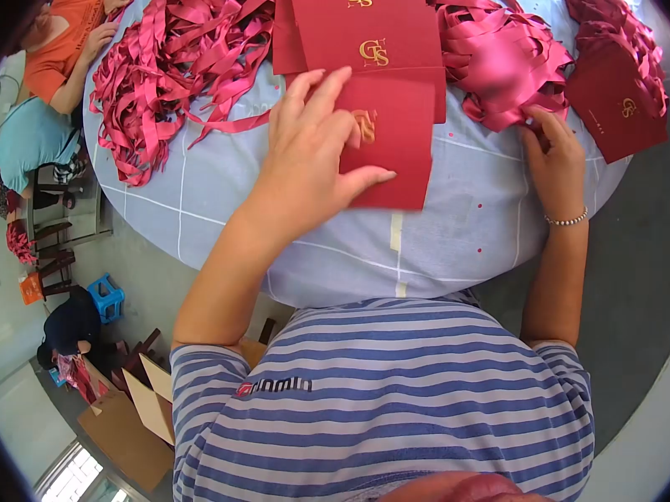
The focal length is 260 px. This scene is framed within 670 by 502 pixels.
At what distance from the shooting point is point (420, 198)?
254 millimetres

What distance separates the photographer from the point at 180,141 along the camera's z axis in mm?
296

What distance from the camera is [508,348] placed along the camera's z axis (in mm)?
180

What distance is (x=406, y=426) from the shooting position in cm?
13.7

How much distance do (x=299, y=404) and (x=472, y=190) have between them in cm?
27.5

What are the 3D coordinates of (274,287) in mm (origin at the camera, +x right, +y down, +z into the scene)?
(-76, 46, 319)

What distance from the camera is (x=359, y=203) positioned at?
0.806ft

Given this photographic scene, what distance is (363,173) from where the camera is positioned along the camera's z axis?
0.22 m

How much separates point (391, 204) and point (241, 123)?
204 mm

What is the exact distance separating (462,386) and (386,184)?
19.1cm

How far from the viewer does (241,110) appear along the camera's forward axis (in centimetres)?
27.4

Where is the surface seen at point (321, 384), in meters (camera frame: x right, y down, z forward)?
(-0.012, 0.106, 0.185)

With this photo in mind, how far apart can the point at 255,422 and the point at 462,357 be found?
0.17 meters

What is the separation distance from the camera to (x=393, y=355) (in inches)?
7.87

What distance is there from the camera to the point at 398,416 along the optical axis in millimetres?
147

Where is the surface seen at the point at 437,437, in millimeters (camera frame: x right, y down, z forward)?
(64, 121, 124)

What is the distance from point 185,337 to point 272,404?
139 millimetres
